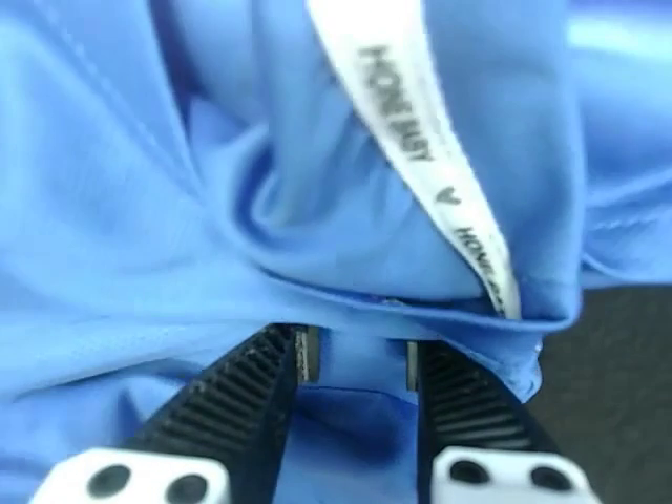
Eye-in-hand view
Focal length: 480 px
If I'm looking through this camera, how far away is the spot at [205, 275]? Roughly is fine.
Depth: 12 centimeters.
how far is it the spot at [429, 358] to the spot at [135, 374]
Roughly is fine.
That's roughly 8 centimeters.
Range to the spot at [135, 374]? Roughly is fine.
Close to 14 centimeters.
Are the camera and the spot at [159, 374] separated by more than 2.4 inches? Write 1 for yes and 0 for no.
1
